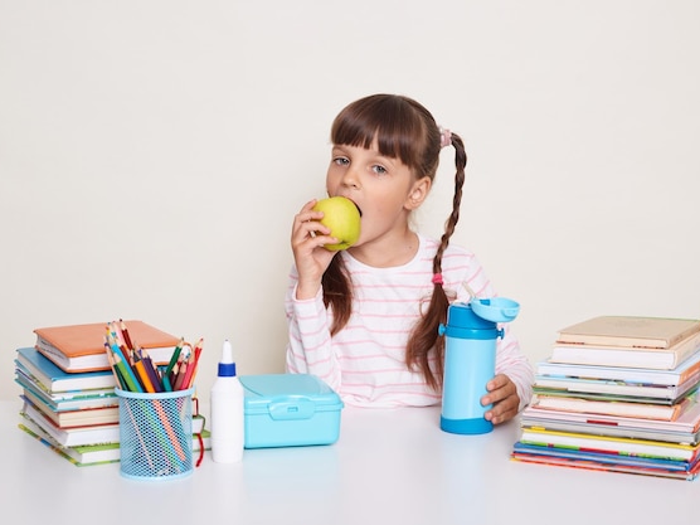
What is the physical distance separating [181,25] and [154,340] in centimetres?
153

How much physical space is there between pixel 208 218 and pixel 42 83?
1.98ft

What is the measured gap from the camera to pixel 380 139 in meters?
1.85

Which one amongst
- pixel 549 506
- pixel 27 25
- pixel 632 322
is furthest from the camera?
pixel 27 25

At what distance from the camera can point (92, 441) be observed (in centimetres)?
128

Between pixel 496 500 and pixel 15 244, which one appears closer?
pixel 496 500

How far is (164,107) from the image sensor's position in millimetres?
2646

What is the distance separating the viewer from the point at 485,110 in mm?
2658

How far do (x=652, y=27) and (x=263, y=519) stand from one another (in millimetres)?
2077

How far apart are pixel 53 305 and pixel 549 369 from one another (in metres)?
1.79

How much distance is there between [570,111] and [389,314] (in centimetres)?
106

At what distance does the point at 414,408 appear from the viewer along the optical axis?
5.41 ft

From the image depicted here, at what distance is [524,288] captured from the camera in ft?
8.88

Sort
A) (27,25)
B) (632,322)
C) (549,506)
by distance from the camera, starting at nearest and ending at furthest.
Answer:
(549,506) → (632,322) → (27,25)

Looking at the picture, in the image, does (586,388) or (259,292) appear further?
(259,292)

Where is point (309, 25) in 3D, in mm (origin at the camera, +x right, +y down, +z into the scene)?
(-117, -677, 2643)

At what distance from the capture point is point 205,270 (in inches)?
106

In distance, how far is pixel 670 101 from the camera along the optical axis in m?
2.64

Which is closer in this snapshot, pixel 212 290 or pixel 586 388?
pixel 586 388

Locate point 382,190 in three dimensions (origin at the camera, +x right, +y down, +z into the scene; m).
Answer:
(0.06, -0.14, 1.86)

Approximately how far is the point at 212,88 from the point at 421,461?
1.63 meters

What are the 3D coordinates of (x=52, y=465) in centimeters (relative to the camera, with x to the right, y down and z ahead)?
(-41, 28, 127)

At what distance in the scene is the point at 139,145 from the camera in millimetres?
2650
